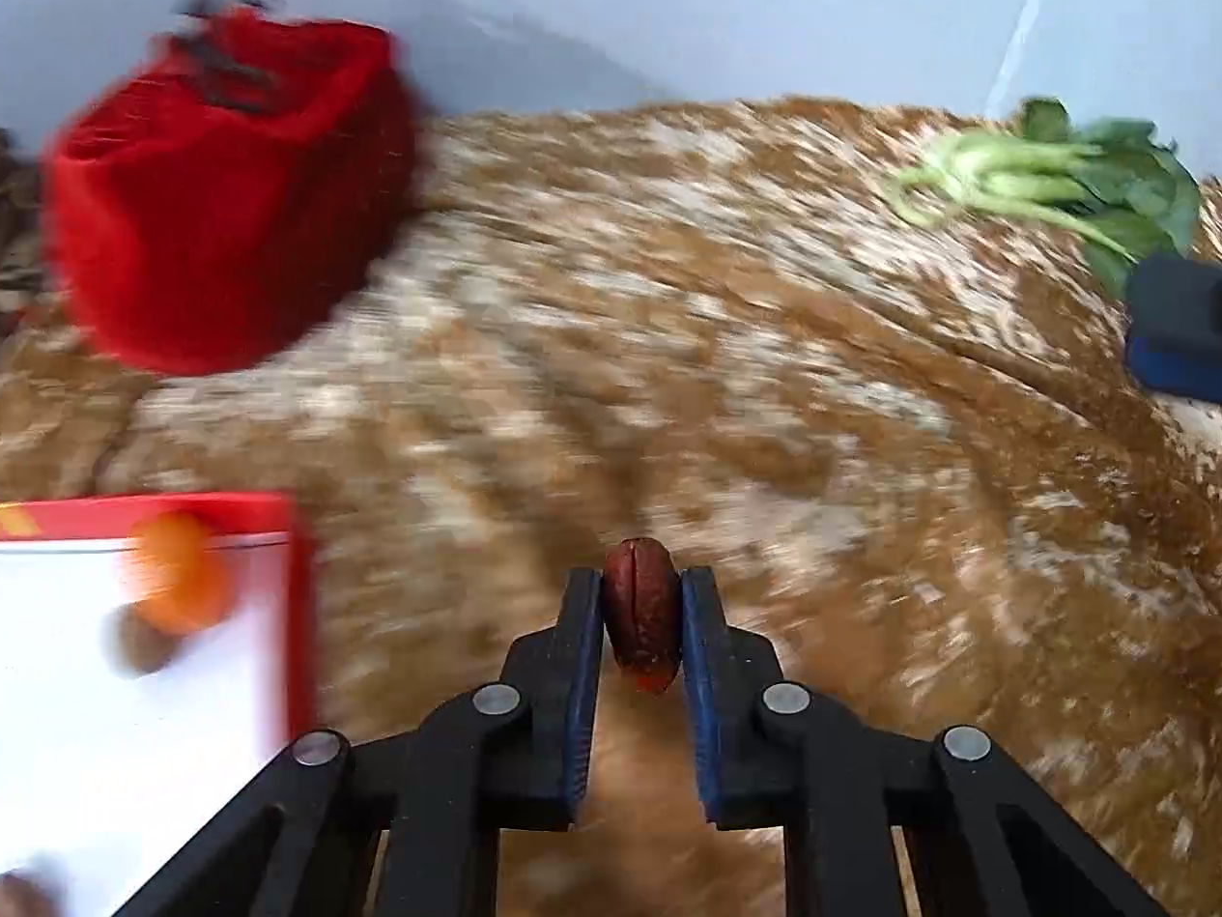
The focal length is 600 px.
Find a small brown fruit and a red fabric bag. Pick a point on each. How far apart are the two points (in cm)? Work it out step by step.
Small brown fruit: pixel (643, 600), depth ≈ 10.8 cm
Red fabric bag: pixel (235, 186), depth ≈ 14.1 cm
Gap across the image ≈ 16.4 cm
Depth gap = 14.1 - 10.8 = 3.3 cm
Straight-line distance = √(gap across the image² + depth gap²) = √(16.4² + 3.3²) = 16.7 cm
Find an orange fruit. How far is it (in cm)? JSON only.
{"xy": [182, 579], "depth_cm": 11.9}
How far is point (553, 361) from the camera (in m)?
0.19
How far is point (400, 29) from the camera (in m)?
0.23
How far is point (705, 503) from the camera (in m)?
0.17
